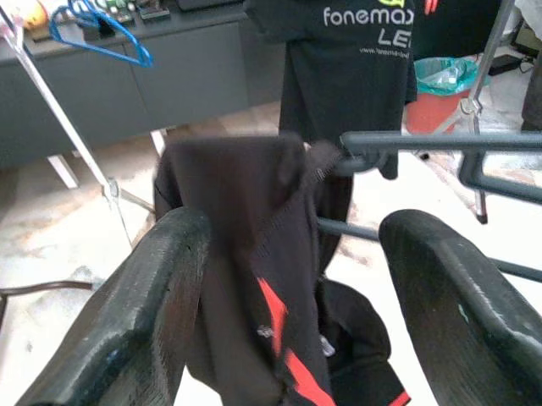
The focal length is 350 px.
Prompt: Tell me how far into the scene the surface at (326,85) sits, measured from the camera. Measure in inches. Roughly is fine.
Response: It's roughly 36 in from the lens.

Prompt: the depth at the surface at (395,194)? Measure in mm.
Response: The camera is 1260 mm from the surface at (395,194).

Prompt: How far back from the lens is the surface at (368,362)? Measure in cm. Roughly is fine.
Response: Roughly 37 cm from the viewpoint.

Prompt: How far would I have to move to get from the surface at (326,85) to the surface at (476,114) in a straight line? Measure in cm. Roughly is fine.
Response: The distance is about 52 cm.

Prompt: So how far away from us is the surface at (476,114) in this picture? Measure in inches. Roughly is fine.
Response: Its depth is about 42 in.

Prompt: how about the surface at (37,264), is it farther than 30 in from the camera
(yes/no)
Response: Yes.

